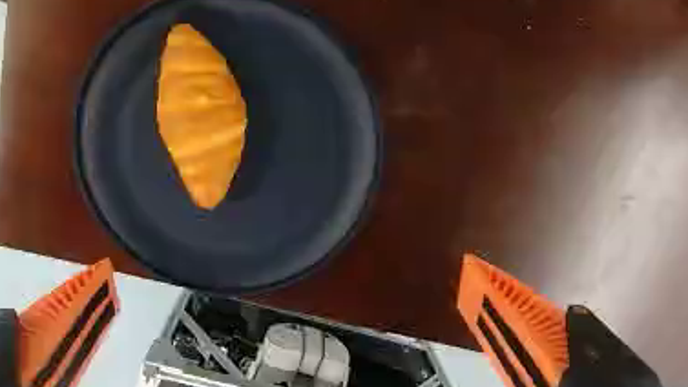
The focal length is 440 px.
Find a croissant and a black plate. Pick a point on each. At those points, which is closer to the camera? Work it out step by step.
Croissant: at (199, 97), depth ≈ 32.0 cm
Black plate: at (309, 172), depth ≈ 37.8 cm
Comparison: 32.0 < 37.8
Answer: croissant
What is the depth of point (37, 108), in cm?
37.1
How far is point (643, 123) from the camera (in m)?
0.367
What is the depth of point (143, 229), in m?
0.384
